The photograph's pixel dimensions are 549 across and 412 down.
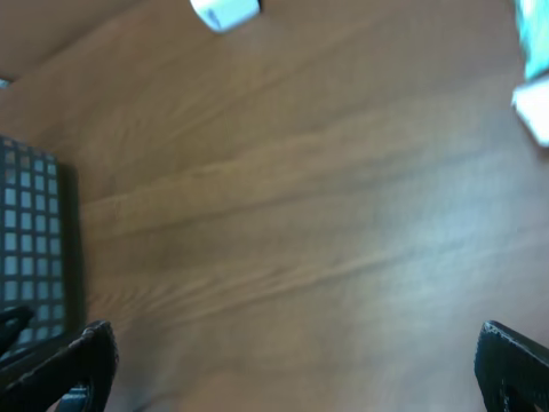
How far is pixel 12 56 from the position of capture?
35.23 inches

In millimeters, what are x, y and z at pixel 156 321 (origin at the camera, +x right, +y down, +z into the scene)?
(-172, 168, 552)

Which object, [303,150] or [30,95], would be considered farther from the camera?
[30,95]

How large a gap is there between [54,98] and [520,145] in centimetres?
86.8

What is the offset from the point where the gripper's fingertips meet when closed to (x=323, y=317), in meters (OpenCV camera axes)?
(0.051, 0.092, 0.323)

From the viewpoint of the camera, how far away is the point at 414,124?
1.306 feet

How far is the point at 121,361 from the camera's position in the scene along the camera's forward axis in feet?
1.890

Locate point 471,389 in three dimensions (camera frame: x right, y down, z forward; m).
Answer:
(0.183, 0.170, 0.331)

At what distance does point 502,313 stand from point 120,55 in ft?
2.414

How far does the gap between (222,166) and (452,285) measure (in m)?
0.333

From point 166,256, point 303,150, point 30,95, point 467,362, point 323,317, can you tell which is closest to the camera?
point 467,362

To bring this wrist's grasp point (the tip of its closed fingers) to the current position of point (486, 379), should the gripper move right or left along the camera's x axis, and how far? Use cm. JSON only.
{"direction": "right", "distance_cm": 4.7}

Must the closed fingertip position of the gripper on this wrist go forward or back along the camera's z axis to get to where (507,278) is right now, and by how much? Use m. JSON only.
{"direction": "forward", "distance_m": 0.236}

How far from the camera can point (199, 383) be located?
0.493 m

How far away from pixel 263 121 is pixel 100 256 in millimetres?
371

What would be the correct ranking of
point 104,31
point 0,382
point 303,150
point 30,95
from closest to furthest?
point 0,382
point 303,150
point 104,31
point 30,95

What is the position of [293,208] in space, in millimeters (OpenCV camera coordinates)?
(24, 3, 461)

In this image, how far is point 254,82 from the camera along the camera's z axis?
0.528 metres

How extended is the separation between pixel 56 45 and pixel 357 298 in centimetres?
86.3

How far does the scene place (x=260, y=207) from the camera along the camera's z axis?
48.8 cm

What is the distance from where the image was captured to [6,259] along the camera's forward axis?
1.817 feet

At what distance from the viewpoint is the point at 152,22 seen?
2.224ft

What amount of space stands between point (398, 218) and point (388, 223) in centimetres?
1.3

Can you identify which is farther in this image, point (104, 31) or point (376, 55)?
point (104, 31)

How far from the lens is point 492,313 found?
33.2cm

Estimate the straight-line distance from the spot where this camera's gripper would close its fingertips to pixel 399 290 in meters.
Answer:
0.316
